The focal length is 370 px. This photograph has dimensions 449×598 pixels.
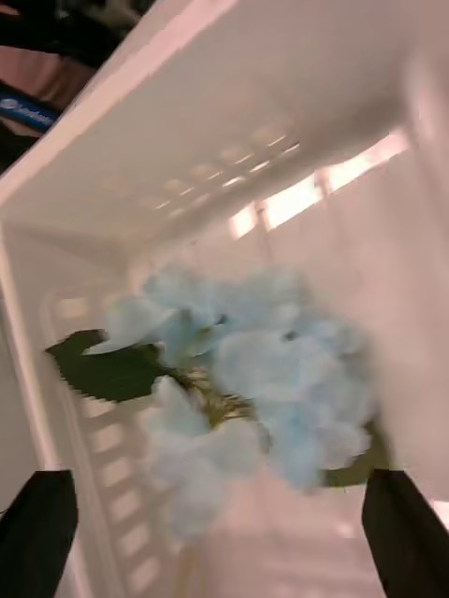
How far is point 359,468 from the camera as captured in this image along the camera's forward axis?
239 mm

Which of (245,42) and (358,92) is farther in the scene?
(358,92)

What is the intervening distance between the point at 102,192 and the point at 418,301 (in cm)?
21.5

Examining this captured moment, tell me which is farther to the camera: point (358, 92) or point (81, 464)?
point (81, 464)

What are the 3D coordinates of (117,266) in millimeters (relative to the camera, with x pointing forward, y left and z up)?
(323, 93, 29)

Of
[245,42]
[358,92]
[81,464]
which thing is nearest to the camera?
[245,42]

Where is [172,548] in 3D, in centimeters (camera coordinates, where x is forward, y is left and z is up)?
(29.1, 4.0, -20.0)

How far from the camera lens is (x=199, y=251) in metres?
0.31

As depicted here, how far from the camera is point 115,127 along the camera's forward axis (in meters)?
0.19

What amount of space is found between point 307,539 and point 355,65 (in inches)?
12.60

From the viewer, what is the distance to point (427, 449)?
0.734ft

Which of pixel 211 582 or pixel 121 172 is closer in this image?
pixel 121 172

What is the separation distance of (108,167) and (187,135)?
2.11 inches

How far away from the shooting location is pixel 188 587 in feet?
0.96

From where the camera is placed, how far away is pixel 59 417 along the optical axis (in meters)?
0.25

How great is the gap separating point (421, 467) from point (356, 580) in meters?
0.11

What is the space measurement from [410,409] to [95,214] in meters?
0.26

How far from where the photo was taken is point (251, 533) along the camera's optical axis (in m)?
0.31

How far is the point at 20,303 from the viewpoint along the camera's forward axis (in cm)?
25.1

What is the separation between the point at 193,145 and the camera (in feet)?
0.72

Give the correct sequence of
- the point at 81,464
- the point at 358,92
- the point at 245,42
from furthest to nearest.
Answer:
1. the point at 81,464
2. the point at 358,92
3. the point at 245,42

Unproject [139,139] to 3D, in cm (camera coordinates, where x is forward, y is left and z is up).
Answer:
(20.7, 4.7, 9.1)

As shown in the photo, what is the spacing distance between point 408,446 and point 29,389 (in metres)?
0.25
